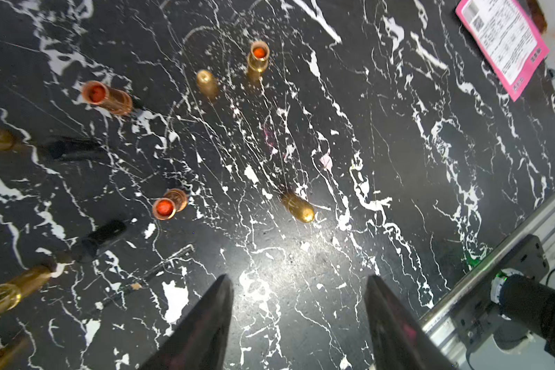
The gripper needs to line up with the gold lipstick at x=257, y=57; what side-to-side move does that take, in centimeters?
left: 4.0

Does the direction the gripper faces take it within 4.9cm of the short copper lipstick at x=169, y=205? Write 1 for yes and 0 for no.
0

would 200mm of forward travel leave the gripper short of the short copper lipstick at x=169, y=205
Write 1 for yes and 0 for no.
0

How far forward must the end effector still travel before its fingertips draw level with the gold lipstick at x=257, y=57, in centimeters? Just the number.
16.2

